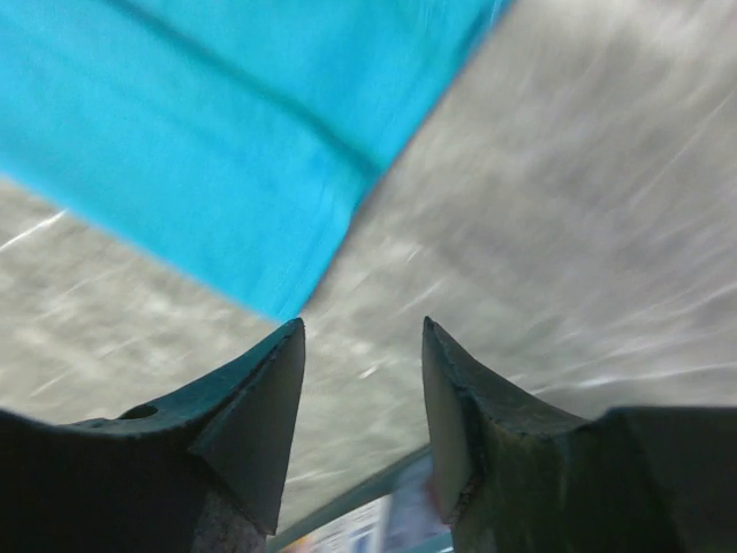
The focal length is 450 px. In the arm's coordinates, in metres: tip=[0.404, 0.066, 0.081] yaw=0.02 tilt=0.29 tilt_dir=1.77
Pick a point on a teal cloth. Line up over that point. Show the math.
Teal cloth: at (223, 131)
Where the gripper would land: (375, 229)
Offset right in the picture ≈ -0.061 m
Offset up in the picture ≈ 0.045 m
Picture right, in the arm's axes = (cos(yaw), sin(yaw)) = (cos(0.02), sin(0.02)) = (1.000, 0.020)
Picture up, in the arm's axes = (-sin(yaw), cos(yaw)) = (-0.020, 1.000)
Move = offset right × picture right + offset up × picture up = -0.061 × (1.000, 0.020) + 0.045 × (-0.020, 1.000) = (-0.062, 0.044) m
New position = tip + move = (0.404, 0.066) + (-0.062, 0.044) = (0.342, 0.110) m
Length of the move = √((-0.062)² + 0.044²) = 0.076 m
Already lined up (within 0.02 m)? 0.076 ≥ 0.02, so no
